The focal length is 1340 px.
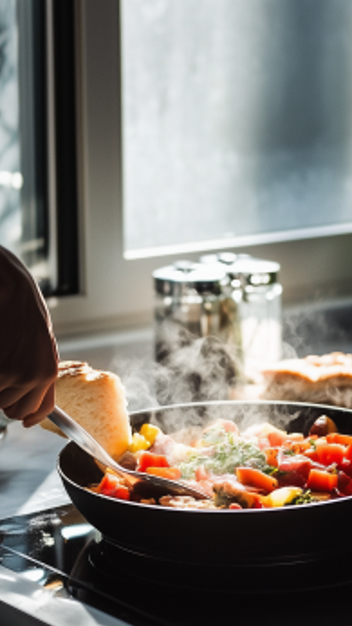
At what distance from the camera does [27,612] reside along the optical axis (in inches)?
42.4

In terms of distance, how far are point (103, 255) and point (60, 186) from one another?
120mm

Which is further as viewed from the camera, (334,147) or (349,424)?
(334,147)

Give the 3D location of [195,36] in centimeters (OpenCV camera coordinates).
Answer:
(3, -43, 210)

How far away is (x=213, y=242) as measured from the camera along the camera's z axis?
7.06 ft

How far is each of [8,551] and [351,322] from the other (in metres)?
1.09

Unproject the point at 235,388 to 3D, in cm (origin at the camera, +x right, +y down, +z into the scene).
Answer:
(8, 10, 173)

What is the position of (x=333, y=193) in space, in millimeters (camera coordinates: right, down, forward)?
(272, -206, 2319)

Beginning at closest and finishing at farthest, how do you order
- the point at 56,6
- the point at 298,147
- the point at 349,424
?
the point at 349,424, the point at 56,6, the point at 298,147

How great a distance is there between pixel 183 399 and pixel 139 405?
66 millimetres

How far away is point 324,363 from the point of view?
1.76 meters

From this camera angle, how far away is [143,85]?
2.05 meters

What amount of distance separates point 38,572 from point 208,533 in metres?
0.18

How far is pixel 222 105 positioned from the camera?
215cm

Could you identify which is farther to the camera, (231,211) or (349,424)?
(231,211)

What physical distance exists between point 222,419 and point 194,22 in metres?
0.87

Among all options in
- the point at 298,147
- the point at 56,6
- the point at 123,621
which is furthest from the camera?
the point at 298,147

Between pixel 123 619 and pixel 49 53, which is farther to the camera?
pixel 49 53

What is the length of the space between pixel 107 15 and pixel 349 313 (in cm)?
63

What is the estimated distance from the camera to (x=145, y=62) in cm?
205

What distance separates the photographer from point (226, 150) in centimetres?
217

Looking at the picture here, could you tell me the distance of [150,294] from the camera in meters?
2.06

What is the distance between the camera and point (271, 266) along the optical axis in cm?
184
